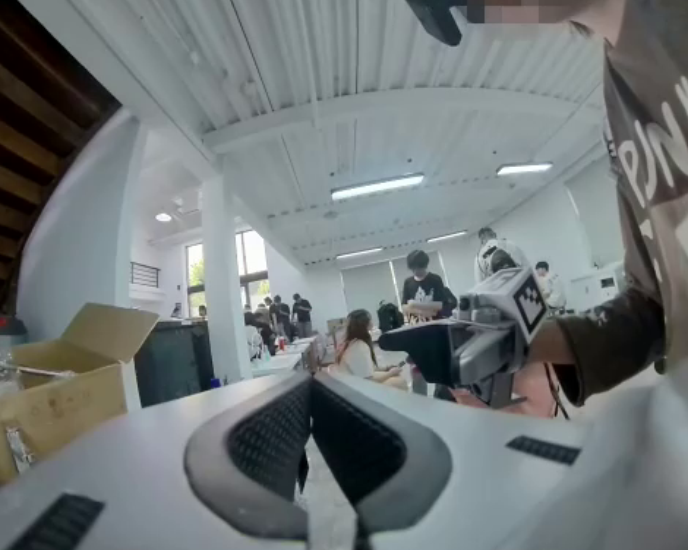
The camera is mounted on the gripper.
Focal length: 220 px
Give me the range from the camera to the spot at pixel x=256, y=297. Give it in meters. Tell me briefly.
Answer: The camera is 4.79 meters from the spot at pixel x=256, y=297.
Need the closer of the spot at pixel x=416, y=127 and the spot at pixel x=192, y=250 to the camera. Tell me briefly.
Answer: The spot at pixel x=416, y=127 sits closer.
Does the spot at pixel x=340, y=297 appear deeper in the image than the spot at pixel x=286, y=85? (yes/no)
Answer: yes
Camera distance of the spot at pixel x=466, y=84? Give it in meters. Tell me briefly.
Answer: About 1.60 meters from the camera.
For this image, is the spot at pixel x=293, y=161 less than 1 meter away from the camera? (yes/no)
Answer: no
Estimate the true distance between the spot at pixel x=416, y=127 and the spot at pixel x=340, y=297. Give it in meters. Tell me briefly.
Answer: Roughly 3.66 meters.
